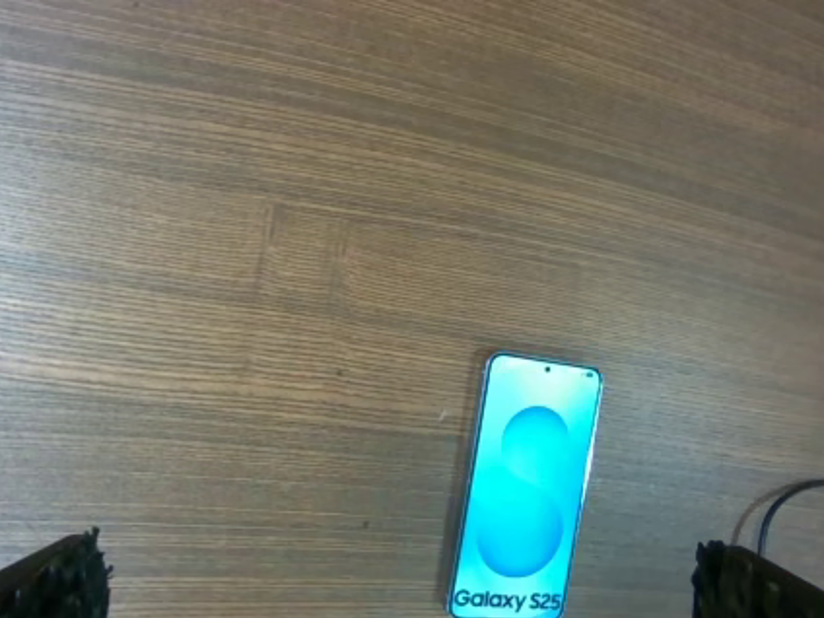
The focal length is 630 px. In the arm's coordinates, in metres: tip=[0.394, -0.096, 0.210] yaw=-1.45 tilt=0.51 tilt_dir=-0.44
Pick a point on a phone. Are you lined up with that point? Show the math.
Phone: pixel (539, 391)
Spot straight below the gripper: (280, 407)
Gap right in the image: about 0.138 m
Gap up in the image: about 0.005 m
Image right, in the arm's axes = (cos(yaw), sin(yaw)) = (cos(-1.45), sin(-1.45)) = (0.121, -0.993)
Image up, in the arm's axes = (-sin(yaw), cos(yaw)) = (0.993, 0.121)
Move = gap right * image right + gap up * image up = 0.138 * (0.121, -0.993) + 0.005 * (0.993, 0.121) = (0.022, -0.136) m
Target = tip + move = (0.394, -0.096) + (0.022, -0.136) = (0.416, -0.232) m
Length of the move = sqrt(0.022^2 + (-0.136)^2) = 0.138 m
Lined up (within 0.02 m)? 0.138 >= 0.02, so no
